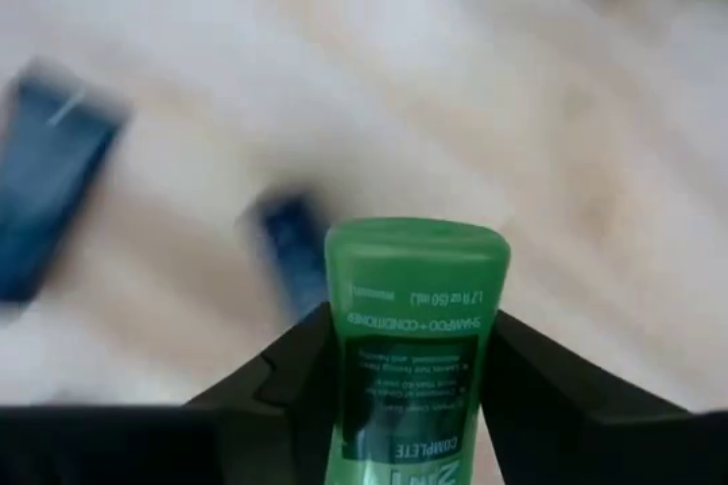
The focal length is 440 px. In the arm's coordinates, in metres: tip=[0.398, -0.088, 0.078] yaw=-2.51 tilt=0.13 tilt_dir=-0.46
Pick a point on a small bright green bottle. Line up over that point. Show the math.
Small bright green bottle: pixel (414, 336)
Going straight down, the gripper lands at: (407, 318)
Error right in the image ≈ 0.000 m
Error up in the image ≈ 0.009 m, ignoring height (the point only appears below the landing spot because of the viewpoint)
Image right, in the arm's axes = (cos(yaw), sin(yaw)) = (cos(-2.51), sin(-2.51)) = (-0.807, -0.590)
Image up, in the arm's axes = (-sin(yaw), cos(yaw)) = (0.590, -0.807)
Move = error right × image right + error up × image up = 0.000 × (-0.807, -0.590) + 0.009 × (0.590, -0.807) = (0.005, -0.007) m
Goal = tip + move = (0.398, -0.088) + (0.005, -0.007) = (0.403, -0.095) m
Length of the move = √(0.005² + (-0.007)²) = 0.009 m
Lined up already (within 0.02 m)? 0.009 < 0.02, so yes
